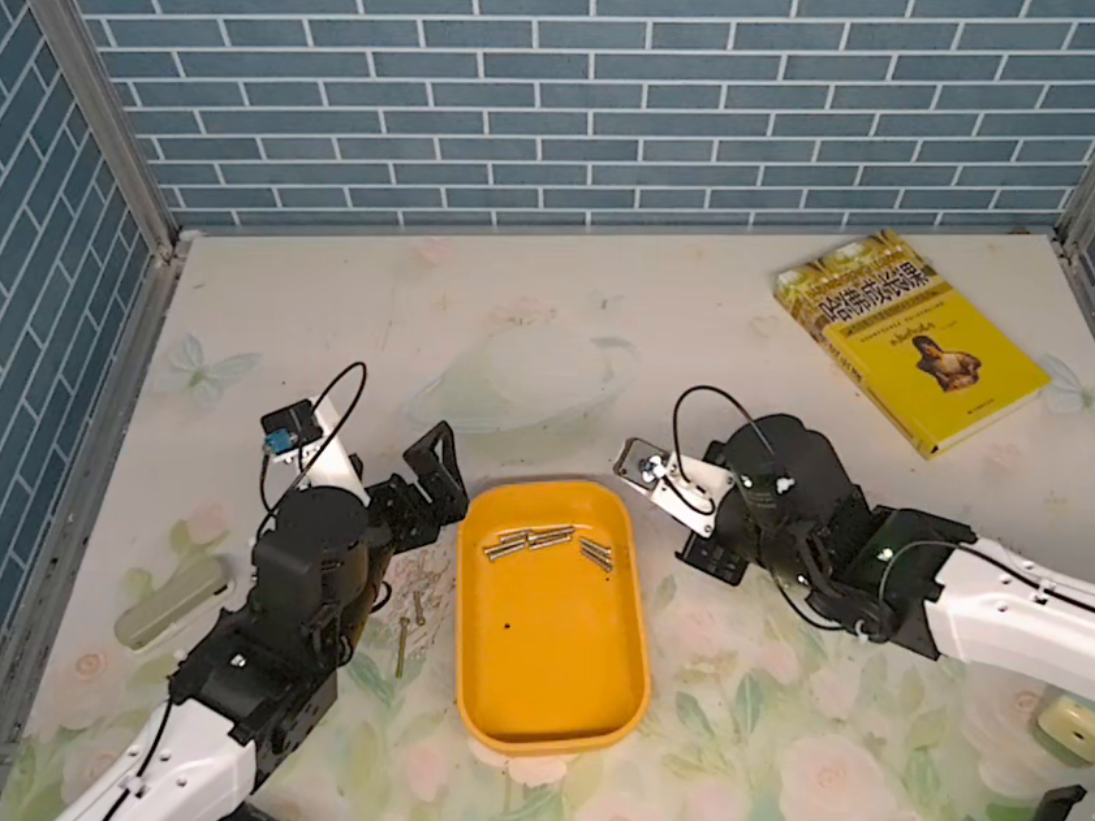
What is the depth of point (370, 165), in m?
1.191
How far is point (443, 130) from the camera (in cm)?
114.7
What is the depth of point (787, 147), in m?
1.173
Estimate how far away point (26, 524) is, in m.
0.972
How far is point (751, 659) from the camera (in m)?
0.892
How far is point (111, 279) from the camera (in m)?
1.157
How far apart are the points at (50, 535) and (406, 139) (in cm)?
58.8
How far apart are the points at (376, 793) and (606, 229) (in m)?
0.725
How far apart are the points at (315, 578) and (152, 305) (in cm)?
74.2
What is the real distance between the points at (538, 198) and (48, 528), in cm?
67.2
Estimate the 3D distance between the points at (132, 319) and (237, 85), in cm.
33.4
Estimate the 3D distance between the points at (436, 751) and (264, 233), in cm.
71.0
